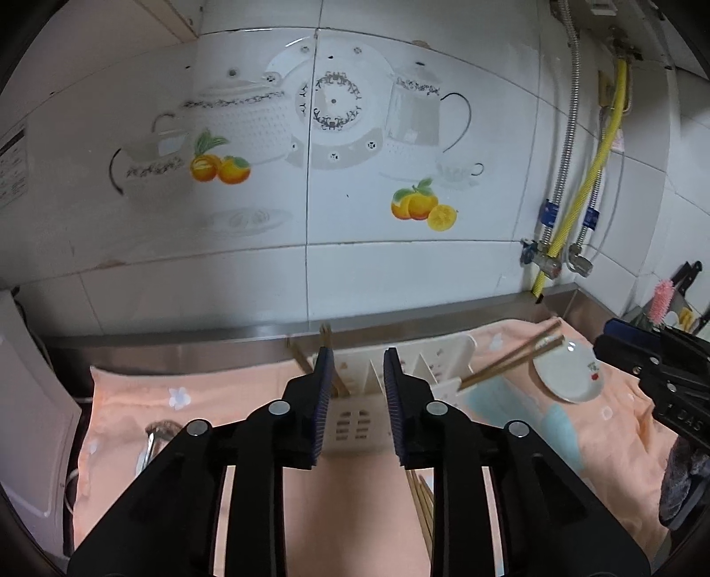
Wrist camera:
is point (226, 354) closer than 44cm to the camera Yes
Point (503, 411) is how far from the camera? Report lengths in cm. 37
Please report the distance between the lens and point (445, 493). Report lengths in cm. 5
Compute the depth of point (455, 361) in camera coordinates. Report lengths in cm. 34
